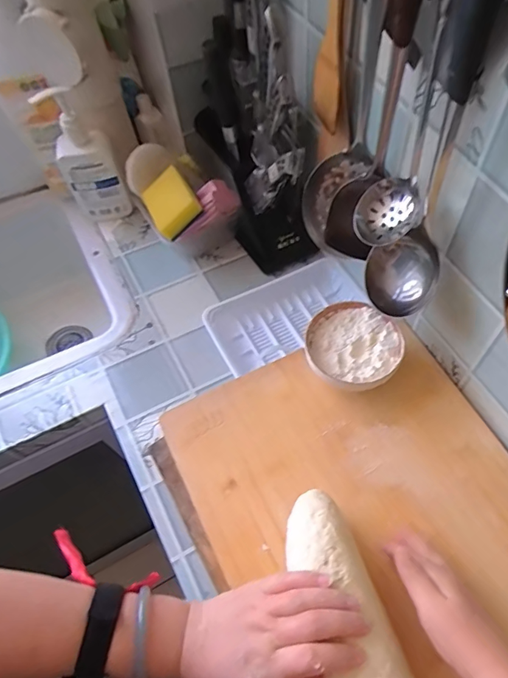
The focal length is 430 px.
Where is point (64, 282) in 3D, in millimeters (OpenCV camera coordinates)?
(-370, -93, 956)

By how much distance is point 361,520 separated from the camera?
43.4cm

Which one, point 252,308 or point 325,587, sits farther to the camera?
point 252,308

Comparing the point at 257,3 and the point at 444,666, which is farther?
the point at 257,3

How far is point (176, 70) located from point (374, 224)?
449 mm

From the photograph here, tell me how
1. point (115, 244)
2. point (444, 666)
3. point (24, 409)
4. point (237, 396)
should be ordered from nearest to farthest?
point (444, 666) → point (237, 396) → point (24, 409) → point (115, 244)

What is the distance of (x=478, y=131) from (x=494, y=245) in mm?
102

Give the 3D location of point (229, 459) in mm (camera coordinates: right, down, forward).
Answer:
(-23, 146, 487)

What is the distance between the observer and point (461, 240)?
1.402 feet

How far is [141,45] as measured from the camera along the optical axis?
0.804 m

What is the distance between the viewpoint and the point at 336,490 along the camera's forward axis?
17.95 inches

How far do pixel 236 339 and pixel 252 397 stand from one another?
0.151 metres

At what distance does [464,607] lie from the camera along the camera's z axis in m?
0.295

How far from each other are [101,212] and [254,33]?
1.207 feet

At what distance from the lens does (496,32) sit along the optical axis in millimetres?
319

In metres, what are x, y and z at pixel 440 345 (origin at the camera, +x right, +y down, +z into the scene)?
(0.240, 0.016, 0.519)

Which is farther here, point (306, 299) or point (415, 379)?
point (306, 299)

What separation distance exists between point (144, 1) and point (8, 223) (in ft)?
1.412

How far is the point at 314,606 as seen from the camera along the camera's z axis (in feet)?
0.968

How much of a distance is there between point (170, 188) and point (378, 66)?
1.174 ft

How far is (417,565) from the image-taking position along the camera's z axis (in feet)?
1.086

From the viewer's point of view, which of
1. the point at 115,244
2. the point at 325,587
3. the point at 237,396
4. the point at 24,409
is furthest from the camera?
the point at 115,244

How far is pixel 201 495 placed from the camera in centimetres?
46.9
